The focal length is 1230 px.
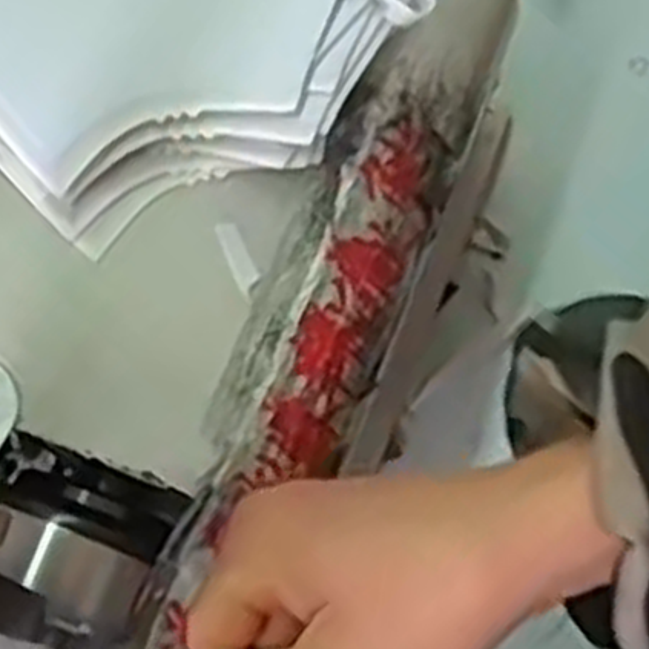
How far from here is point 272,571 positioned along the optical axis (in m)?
0.34

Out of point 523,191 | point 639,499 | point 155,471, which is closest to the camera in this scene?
point 639,499

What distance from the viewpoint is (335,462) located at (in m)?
0.41

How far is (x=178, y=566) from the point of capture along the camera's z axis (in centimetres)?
38.5

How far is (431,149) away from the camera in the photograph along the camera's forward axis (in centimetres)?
43.7

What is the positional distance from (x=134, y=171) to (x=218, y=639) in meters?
0.16

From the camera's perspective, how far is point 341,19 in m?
0.41

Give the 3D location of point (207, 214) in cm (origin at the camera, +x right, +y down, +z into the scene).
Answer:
(-3.9, -3.7, 41.5)

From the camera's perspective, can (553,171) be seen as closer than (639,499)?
No

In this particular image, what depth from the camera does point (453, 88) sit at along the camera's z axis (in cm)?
44.5

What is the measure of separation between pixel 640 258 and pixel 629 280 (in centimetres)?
1.1

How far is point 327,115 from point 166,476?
0.13 m

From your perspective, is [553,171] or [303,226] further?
[553,171]

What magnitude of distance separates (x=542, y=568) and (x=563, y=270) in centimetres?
26.5

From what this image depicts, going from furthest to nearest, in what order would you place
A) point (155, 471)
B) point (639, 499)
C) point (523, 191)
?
point (523, 191)
point (155, 471)
point (639, 499)

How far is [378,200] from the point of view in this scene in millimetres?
423

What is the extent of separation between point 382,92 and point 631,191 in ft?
0.64

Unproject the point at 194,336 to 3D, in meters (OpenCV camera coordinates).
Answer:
(-0.043, 0.004, 0.403)

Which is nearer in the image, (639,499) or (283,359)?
(639,499)

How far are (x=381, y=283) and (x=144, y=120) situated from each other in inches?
3.77

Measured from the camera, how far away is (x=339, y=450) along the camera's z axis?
0.41m

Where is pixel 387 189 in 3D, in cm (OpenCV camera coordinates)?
(2.1, -4.5, 42.5)

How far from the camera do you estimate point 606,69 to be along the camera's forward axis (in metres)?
0.60
